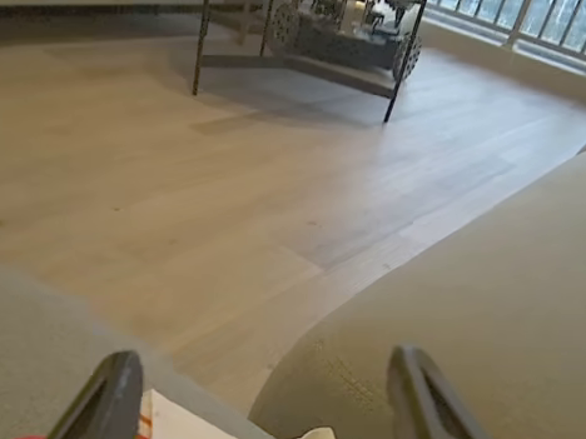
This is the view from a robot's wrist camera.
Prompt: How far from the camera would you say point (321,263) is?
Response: 1.29 m.

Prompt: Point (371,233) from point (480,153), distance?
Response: 0.79 m.

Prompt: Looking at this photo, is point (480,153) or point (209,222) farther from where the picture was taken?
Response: Point (480,153).

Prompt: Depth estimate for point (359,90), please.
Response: 2.40 m.

